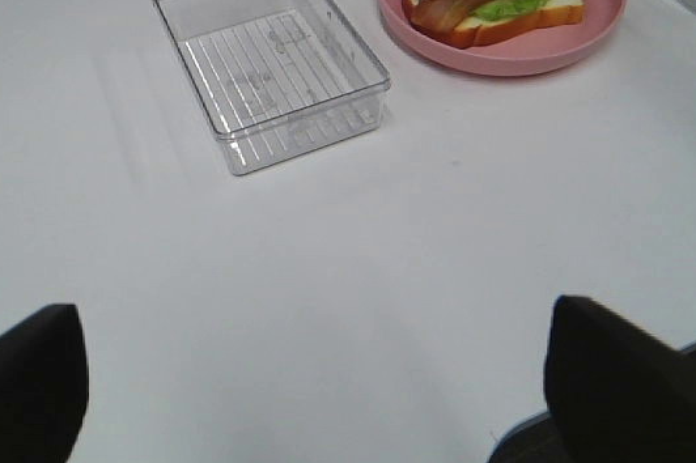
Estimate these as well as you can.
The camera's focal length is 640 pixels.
**Question:** Please check if the fingers are aligned to the tray at pixel (288, 83) within 3.7 cm. Answer in JSON.
**Answer:** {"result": false}

